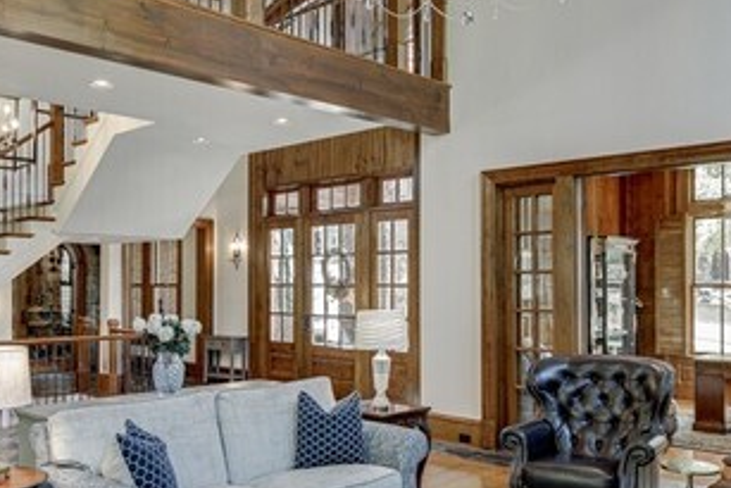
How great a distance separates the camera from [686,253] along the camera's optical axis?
9.19 metres

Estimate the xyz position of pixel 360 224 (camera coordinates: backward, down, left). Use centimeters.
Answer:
(-872, -20, 7)

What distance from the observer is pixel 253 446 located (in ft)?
13.0

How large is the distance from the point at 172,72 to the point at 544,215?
3.24 meters

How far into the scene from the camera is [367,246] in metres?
8.64

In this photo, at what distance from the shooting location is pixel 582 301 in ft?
20.3

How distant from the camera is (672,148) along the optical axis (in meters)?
5.70

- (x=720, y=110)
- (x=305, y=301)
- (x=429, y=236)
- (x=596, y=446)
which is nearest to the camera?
(x=596, y=446)

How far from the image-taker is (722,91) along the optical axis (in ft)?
18.1

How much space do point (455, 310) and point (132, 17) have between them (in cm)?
371

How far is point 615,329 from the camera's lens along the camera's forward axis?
8151mm

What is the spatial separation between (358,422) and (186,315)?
735 centimetres

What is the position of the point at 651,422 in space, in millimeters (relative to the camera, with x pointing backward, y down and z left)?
(-4430, 1017, -1610)

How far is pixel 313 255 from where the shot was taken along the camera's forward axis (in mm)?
9225

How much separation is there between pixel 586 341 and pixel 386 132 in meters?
3.28

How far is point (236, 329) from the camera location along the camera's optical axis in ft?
33.6

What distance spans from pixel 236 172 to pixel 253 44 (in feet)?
17.3

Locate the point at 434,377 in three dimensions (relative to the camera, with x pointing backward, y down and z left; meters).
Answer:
(-6.99, 1.21, -0.61)

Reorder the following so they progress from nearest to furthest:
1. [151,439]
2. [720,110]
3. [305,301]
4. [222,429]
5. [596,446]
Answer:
[151,439], [222,429], [596,446], [720,110], [305,301]

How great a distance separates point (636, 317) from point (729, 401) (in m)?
1.34

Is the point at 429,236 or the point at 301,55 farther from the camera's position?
the point at 429,236

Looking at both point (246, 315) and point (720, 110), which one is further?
point (246, 315)

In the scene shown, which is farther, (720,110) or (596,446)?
(720,110)
